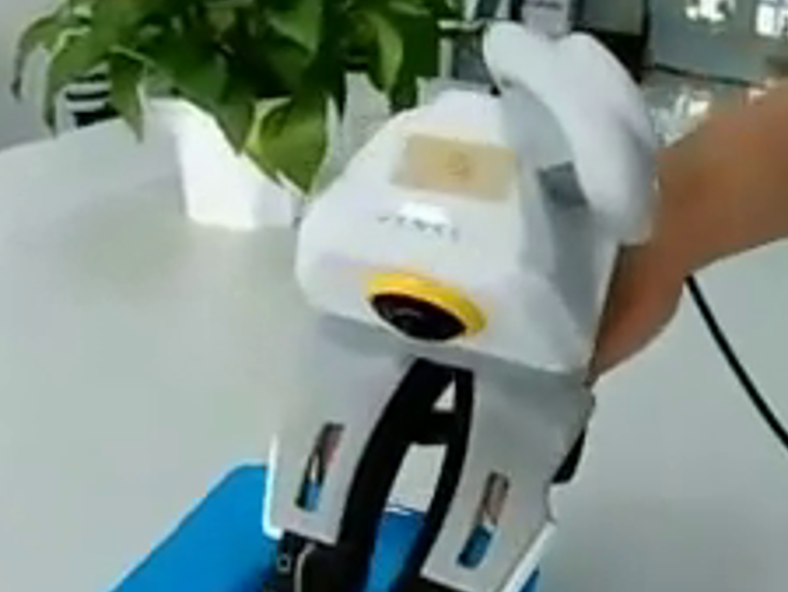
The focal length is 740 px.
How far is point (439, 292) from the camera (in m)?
0.154
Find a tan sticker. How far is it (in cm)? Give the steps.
Position in the image: (439, 162)
Edge pixels: (399, 160), (514, 176)
Size in the image = sqrt((514 - 399)^2 + (176 - 160)^2) = 116 px
Real size ≈ 2.5 cm
Depth = focal length * real size / size in the image = 740 * 2.5 / 116 = 15.9 cm
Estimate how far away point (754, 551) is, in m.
0.314
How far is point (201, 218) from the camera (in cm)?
71.0
